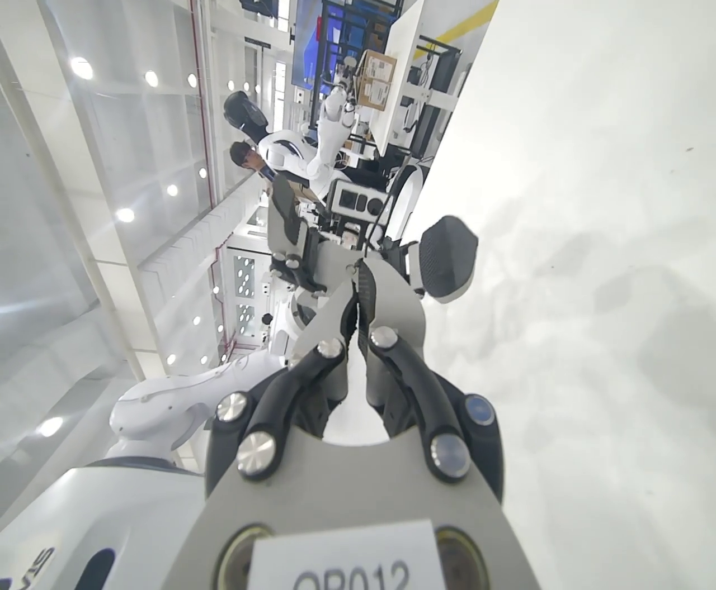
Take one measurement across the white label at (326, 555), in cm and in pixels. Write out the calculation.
Actual span ~ 3.2 cm
Edge pixels: (252, 555), (438, 555)
Span in the image = 438 - 252 = 186 px
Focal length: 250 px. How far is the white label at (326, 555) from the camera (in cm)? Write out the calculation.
Distance = focal length * actual span / span in the image = 250 * 3.2 / 186 = 4.3 cm
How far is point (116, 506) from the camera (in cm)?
30.8
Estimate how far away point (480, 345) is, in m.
0.27
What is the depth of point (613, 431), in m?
0.15
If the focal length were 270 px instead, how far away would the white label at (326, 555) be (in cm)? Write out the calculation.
Distance = focal length * actual span / span in the image = 270 * 3.2 / 186 = 4.6 cm
